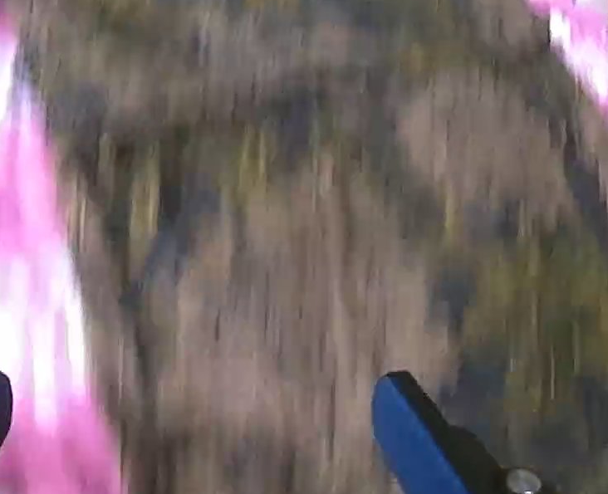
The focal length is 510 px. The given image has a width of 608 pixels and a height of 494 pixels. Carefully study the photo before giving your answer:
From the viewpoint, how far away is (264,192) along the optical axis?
0.233 m

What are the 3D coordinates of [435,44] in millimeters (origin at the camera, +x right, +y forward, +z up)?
(100, 337, 141)

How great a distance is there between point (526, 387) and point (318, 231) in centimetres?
12.3

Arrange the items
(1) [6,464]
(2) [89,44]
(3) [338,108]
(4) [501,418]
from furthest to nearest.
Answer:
(3) [338,108], (2) [89,44], (4) [501,418], (1) [6,464]

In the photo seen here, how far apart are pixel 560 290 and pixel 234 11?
0.250 metres

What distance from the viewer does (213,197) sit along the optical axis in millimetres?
224

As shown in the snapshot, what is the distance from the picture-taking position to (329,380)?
19.5 cm

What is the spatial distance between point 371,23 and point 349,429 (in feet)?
0.859

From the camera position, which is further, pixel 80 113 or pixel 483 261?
pixel 483 261

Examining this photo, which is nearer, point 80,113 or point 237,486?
point 237,486

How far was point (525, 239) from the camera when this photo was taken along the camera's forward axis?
10.42 inches

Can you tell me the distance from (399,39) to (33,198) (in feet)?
0.840

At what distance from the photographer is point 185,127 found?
23.7 cm

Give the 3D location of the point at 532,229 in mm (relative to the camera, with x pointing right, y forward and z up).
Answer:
(131, 270, 9)

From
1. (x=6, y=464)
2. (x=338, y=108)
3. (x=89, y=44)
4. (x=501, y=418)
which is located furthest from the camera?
(x=338, y=108)

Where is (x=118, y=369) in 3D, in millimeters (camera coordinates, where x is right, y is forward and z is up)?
(-65, 170, -45)

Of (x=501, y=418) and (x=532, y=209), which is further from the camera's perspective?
(x=532, y=209)

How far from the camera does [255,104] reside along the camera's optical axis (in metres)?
0.258

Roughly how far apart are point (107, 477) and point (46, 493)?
22 mm

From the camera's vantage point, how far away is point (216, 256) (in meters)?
0.208

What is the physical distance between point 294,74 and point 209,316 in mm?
150

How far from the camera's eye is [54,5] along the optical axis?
9.28 inches

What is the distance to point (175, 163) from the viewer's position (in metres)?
0.225
